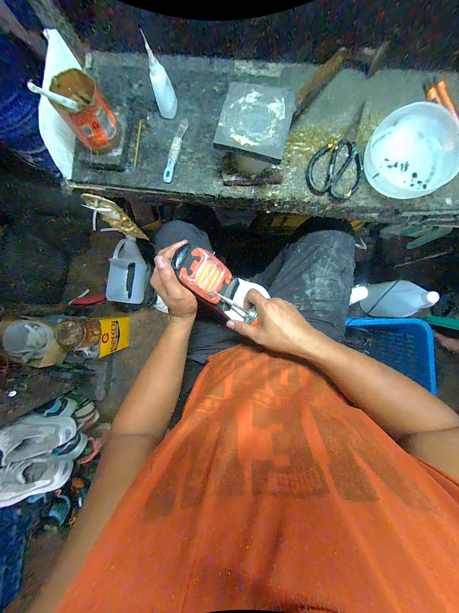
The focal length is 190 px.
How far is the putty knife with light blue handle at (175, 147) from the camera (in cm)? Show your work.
Endpoints: (184, 119), (165, 183)
Physical span ≈ 13.5 cm
Span in pixels = sqrt((184 - 165)^2 + (183 - 119)^2) = 67 px
Distance = focal length * physical span / span in pixels = 190 * 13.5 / 67 = 38.3 cm
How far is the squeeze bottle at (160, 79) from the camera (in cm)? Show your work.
Endpoints: (140, 28), (170, 120)
Physical span ≈ 17.4 cm
Span in pixels = sqrt((170 - 140)^2 + (120 - 28)^2) = 97 px
Distance = focal length * physical span / span in pixels = 190 * 17.4 / 97 = 34.1 cm
